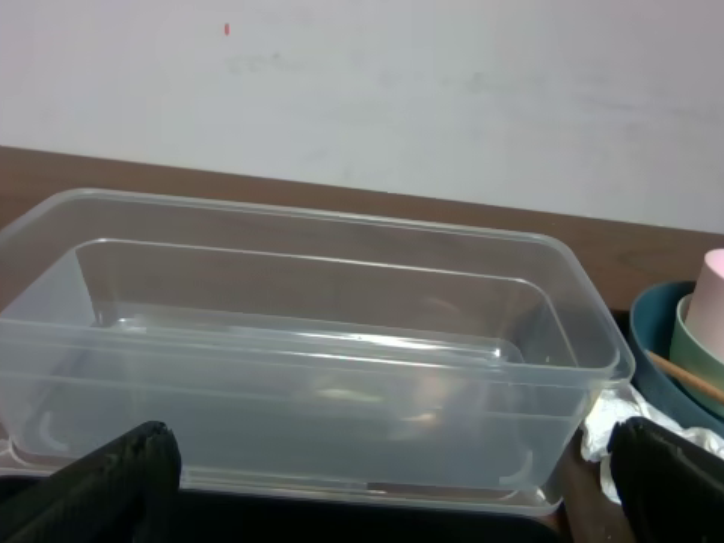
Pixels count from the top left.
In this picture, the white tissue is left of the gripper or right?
Easy: right.
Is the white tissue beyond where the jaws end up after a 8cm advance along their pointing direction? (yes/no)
Yes.
